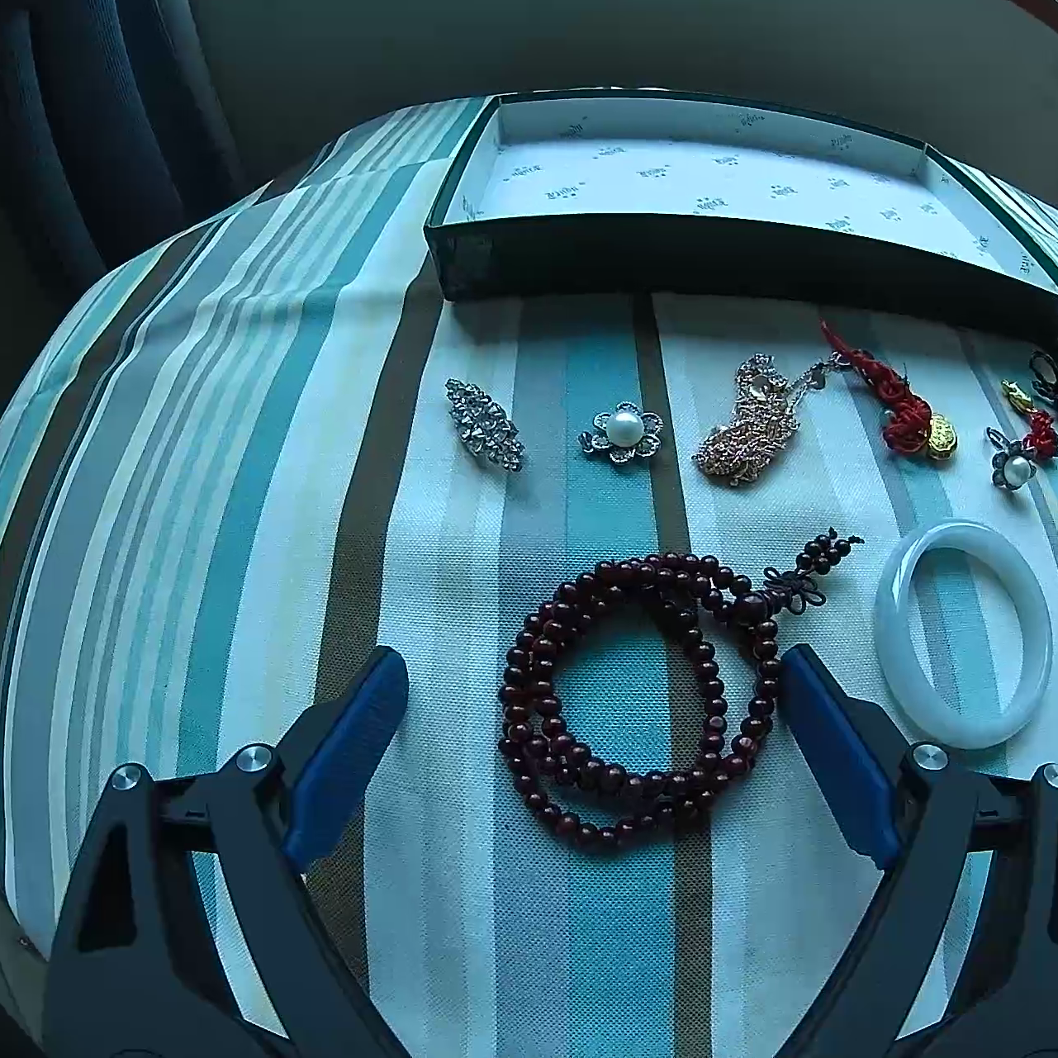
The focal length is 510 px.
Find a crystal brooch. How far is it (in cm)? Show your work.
Location: (484, 424)
Opposite edges: (460, 440), (505, 411)
Apparent span = sqrt((505 - 460)**2 + (440 - 411)**2) = 54 px
Actual span ~ 1.6 cm
Depth = focal length * actual span / apparent span = 510 * 1.6 / 54 = 15.1 cm
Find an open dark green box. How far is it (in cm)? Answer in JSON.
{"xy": [759, 258], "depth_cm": 16.4}
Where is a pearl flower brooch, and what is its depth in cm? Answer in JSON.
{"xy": [623, 433], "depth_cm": 14.4}
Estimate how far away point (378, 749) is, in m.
0.094
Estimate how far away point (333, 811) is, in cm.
7.0
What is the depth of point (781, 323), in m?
0.177
